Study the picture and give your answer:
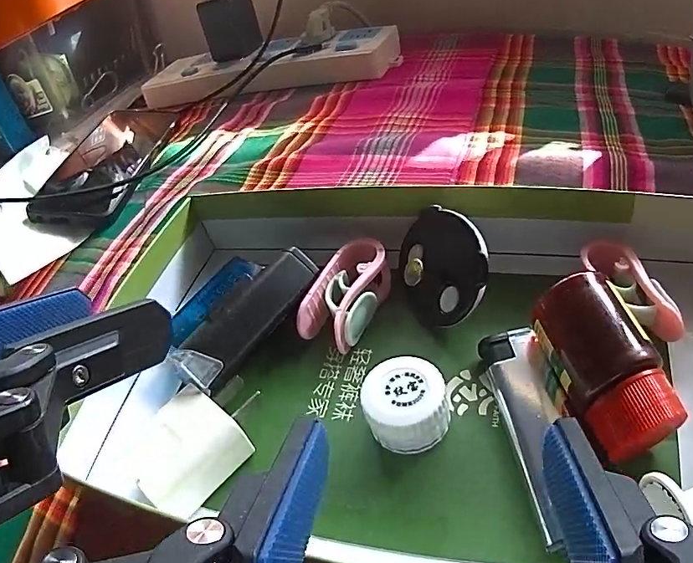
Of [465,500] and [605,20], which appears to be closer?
[465,500]

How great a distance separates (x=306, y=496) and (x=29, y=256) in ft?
0.909

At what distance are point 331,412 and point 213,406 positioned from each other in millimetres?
42

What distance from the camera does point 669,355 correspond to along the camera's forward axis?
6.15 inches

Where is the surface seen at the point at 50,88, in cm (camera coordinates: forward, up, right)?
(50.9, 22.7, -36.0)

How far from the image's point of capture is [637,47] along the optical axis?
1.214 feet

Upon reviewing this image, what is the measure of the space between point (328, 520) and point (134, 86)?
608mm

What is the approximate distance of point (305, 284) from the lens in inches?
7.82

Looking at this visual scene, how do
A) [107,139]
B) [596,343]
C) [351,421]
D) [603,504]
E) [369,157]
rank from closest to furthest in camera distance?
[603,504], [596,343], [351,421], [369,157], [107,139]

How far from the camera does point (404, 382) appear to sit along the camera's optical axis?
15.6 cm

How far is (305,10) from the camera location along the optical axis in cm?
50.5

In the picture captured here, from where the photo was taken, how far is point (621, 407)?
0.125 metres

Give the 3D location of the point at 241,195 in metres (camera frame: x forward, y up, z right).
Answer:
(0.233, 0.039, -0.049)

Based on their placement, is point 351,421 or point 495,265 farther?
point 495,265

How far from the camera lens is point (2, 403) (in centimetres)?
8.3

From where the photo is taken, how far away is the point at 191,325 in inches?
7.81

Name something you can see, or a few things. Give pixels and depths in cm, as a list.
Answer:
- black round disc [444, 268]: 18.5 cm
- white charger plug [184, 452]: 15.4 cm
- red bottle [603, 360]: 13.2 cm
- white cap [406, 401]: 15.1 cm

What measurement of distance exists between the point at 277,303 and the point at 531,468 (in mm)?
107
